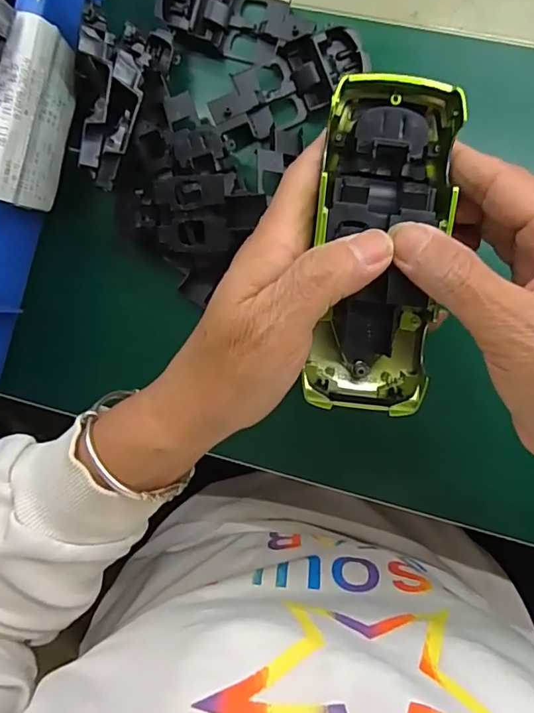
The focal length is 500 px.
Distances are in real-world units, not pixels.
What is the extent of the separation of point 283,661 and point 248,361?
132mm

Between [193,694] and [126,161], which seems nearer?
[193,694]

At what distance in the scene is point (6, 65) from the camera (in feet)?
0.845

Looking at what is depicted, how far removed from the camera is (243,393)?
0.635 ft

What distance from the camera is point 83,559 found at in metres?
0.260

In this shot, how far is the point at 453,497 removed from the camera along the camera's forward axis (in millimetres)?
319

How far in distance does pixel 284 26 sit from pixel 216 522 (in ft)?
1.145

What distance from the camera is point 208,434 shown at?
210mm

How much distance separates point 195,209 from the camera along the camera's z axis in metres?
0.285

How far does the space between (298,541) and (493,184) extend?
0.253 m

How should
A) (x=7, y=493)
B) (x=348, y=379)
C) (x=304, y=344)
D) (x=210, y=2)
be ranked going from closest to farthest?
1. (x=304, y=344)
2. (x=348, y=379)
3. (x=7, y=493)
4. (x=210, y=2)

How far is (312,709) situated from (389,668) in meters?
0.034

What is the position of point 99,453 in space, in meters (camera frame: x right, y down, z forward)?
(-0.075, 0.042, 0.233)

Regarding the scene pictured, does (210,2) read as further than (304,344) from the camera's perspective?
Yes

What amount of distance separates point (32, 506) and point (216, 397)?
120 mm

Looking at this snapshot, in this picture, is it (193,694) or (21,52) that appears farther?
(21,52)

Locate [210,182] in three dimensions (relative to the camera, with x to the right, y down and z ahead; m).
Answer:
(-0.033, -0.102, 0.281)

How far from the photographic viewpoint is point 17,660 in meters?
0.284

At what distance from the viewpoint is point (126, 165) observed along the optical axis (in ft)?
1.000

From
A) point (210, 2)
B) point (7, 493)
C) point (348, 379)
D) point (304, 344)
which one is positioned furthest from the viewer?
point (210, 2)

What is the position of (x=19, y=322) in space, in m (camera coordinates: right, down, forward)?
(-0.169, -0.025, 0.346)

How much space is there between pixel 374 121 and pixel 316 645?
222mm

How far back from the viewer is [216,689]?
211 millimetres
